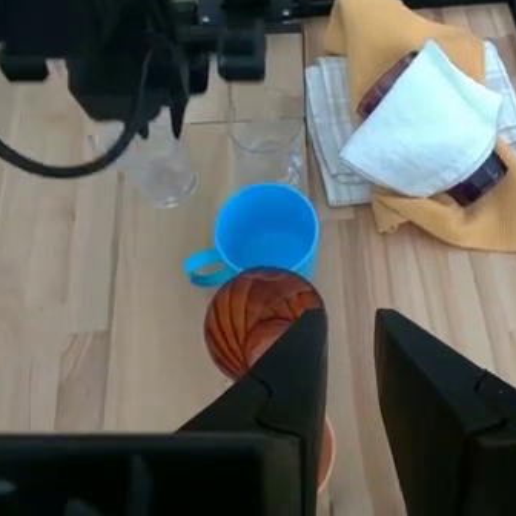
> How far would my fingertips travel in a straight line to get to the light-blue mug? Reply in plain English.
385 mm.
